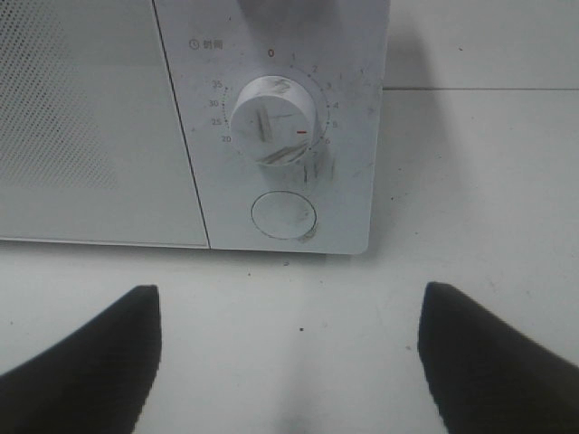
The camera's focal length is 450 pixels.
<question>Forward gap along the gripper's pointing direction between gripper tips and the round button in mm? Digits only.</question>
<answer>127</answer>
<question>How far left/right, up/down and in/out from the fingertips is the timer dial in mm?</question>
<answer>left by 6, then up by 35, then forward by 90</answer>
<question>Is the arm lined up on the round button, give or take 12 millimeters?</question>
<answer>no</answer>
